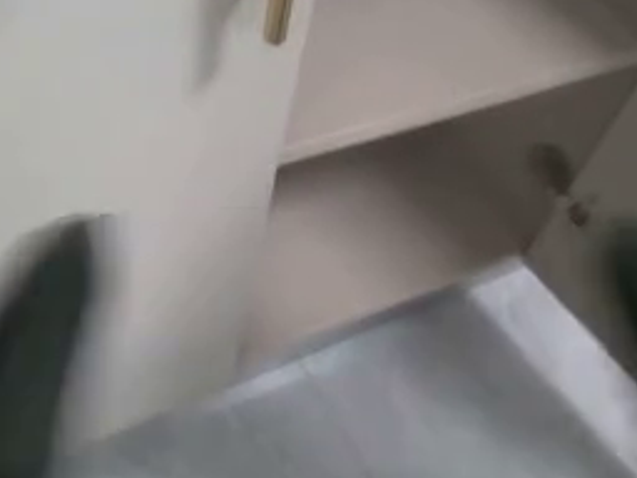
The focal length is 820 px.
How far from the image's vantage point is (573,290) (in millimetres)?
888

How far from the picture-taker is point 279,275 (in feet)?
2.730

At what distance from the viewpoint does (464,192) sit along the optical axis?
963 millimetres

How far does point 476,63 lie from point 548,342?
0.454 metres

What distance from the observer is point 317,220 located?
0.884 meters

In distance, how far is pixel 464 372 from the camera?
92.8 centimetres

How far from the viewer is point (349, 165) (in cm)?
93.5

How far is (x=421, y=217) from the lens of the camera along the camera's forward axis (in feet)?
3.045

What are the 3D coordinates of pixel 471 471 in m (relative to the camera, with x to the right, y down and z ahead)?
(0.161, 0.252, 0.864)

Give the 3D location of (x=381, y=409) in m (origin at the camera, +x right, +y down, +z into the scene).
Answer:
(0.065, 0.187, 0.876)

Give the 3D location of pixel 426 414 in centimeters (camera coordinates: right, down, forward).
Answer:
(11.5, 19.5, 88.7)

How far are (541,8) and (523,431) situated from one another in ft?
1.512

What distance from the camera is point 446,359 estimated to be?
93.3 cm

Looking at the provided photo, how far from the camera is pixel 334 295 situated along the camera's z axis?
84.0cm
